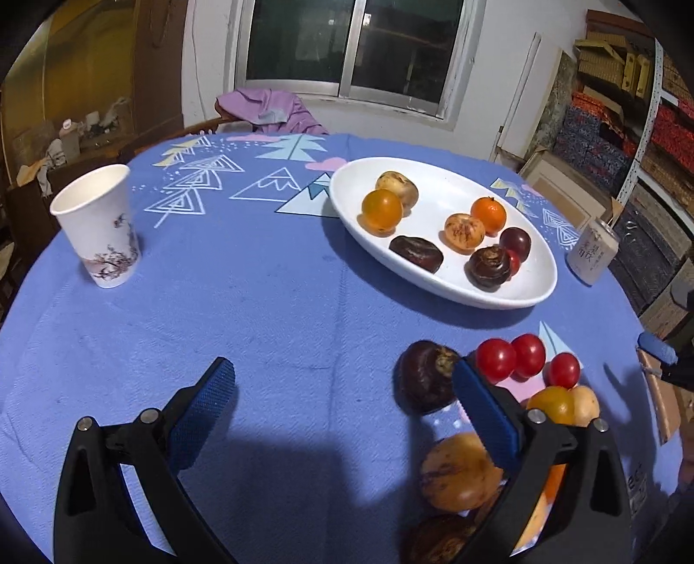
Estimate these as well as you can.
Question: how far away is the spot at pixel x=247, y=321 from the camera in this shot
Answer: approximately 6.6 in

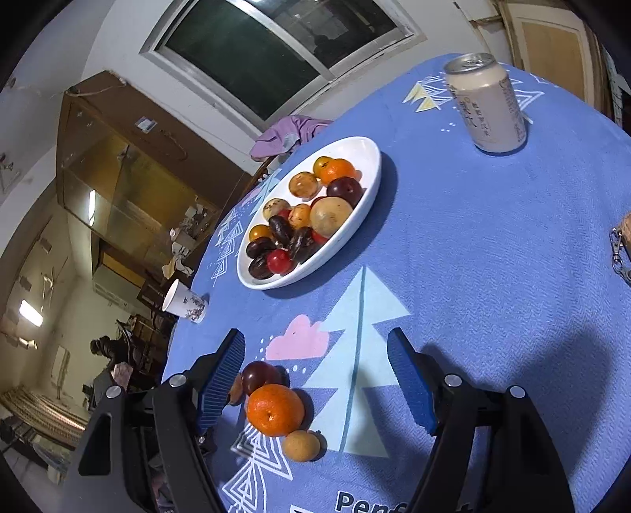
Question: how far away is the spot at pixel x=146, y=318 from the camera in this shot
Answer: approximately 150.6 in

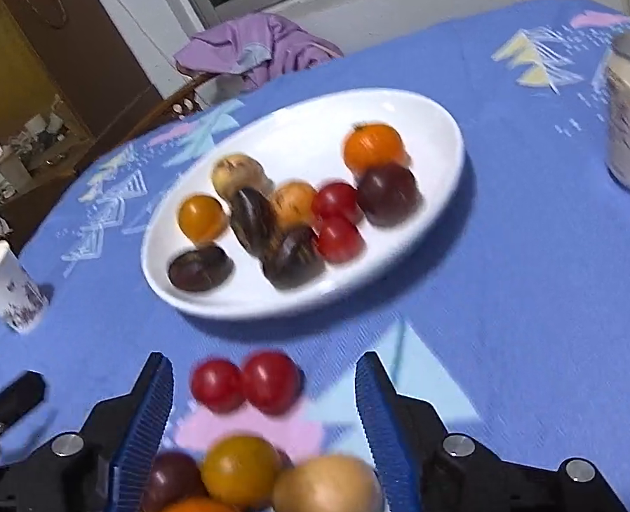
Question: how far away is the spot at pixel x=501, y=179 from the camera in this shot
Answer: approximately 11.1 in

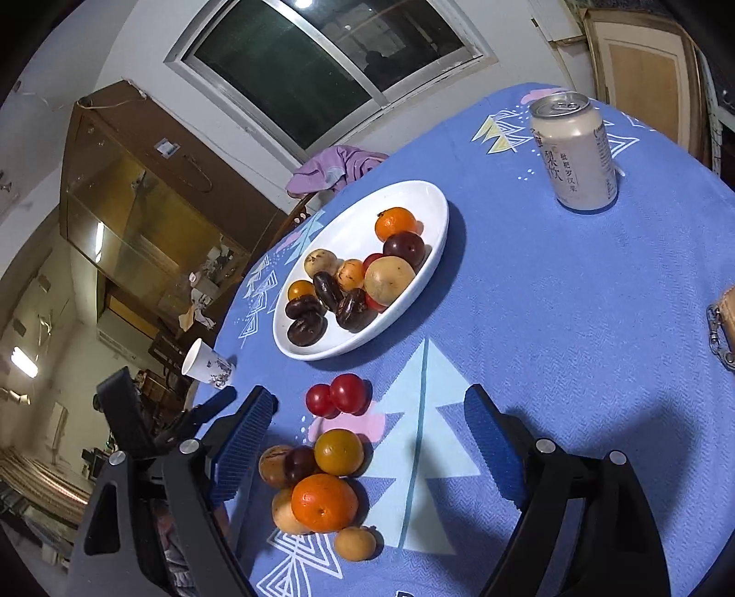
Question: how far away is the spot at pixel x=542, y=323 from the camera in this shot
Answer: approximately 6.6 in

